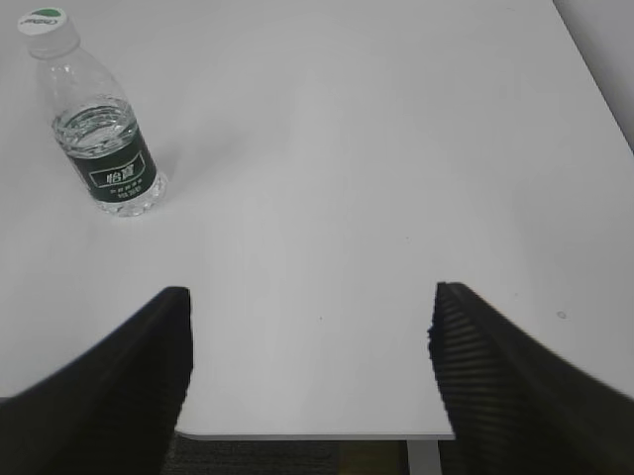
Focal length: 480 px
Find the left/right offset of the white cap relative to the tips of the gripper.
left: 6.3 inches

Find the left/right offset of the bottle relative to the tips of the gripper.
left: 6.1 inches

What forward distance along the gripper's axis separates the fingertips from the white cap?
9.0 inches

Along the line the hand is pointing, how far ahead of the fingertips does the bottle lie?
10.1 inches

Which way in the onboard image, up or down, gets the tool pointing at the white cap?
up

